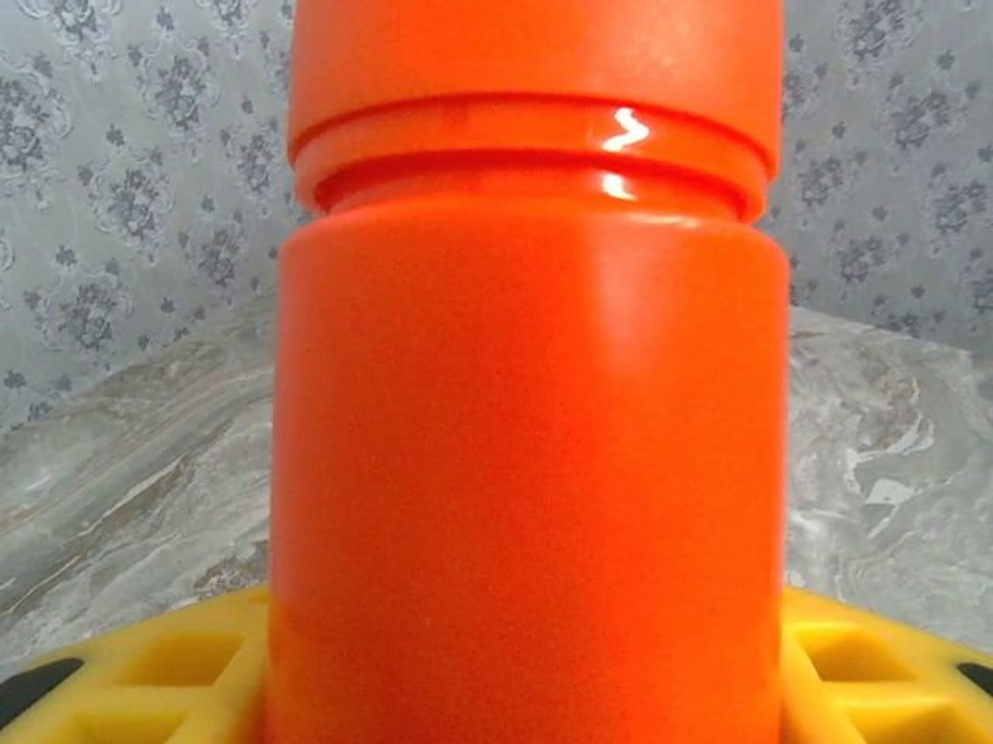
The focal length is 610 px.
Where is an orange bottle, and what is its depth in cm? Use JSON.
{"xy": [532, 352], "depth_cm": 4.6}
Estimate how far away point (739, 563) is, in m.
0.053
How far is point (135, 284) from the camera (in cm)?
44.9
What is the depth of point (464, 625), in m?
0.048
